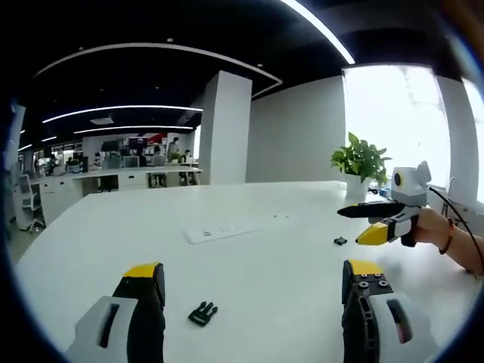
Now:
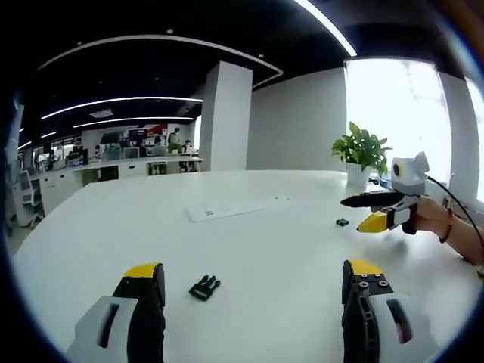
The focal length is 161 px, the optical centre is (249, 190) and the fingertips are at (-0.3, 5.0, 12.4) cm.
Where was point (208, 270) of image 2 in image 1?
[206, 295]
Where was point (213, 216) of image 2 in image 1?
[211, 237]
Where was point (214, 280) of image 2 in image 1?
[211, 307]
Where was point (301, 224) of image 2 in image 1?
[299, 243]
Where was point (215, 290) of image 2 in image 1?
[213, 316]
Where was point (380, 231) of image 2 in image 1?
[379, 244]
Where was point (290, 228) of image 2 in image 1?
[289, 248]
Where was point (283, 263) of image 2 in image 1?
[281, 287]
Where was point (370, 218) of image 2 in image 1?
[369, 230]
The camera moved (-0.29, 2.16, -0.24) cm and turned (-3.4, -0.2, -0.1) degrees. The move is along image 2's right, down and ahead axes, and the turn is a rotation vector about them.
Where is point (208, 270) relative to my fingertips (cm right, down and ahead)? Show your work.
In image 1: (206, 295)
Lens distortion: too large to triangulate
Estimated depth ≈ 16.4 cm
Right of the camera ≈ -4.8 cm
Down from the camera ≈ 9.2 cm
Offset = (right, down, depth) - fingertips = (-4.8, 9.2, 16.4) - (-0.3, 5.0, 12.4) = (-4.5, 4.2, 4.0) cm
Between the fingers? no
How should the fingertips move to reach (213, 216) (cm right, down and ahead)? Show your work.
In image 1: (211, 237)
Lens distortion: too large to triangulate
Estimated depth ≈ 31.1 cm
Right of the camera ≈ -7.1 cm
Down from the camera ≈ 5.2 cm
Offset = (right, down, depth) - fingertips = (-7.1, 5.2, 31.1) - (-0.3, 5.0, 12.4) = (-6.8, 0.2, 18.7) cm
Between the fingers? no
